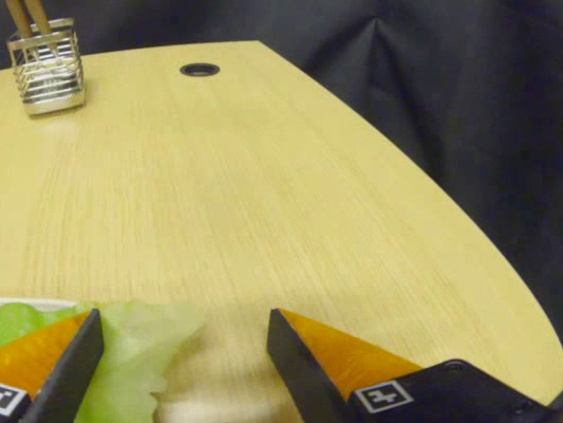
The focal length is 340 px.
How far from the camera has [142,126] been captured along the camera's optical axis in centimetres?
32.3

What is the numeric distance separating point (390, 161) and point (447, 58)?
0.42 m

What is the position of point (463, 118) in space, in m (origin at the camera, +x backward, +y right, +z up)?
(-0.583, 0.375, 0.186)

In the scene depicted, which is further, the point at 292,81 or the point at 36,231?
the point at 292,81

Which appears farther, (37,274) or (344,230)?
(344,230)

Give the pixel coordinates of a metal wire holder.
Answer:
(48, 67)

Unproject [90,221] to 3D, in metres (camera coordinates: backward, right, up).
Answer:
(-0.211, -0.131, -0.011)

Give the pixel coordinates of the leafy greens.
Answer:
(124,392)

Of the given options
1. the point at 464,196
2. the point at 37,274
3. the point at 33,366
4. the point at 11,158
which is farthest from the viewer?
the point at 464,196

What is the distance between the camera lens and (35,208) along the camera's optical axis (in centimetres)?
20.7

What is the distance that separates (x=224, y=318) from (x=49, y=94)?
0.33 m

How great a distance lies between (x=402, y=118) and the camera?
717 millimetres

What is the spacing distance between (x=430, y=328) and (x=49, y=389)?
7.97 inches

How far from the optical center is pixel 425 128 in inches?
26.57

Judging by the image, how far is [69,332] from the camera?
0.11 metres

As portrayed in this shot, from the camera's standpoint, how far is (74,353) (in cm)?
9.8

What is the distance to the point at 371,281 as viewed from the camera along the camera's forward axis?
0.21 m

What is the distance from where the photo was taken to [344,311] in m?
0.19

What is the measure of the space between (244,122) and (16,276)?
0.28 metres

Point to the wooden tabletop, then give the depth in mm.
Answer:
(198, 202), 247 mm
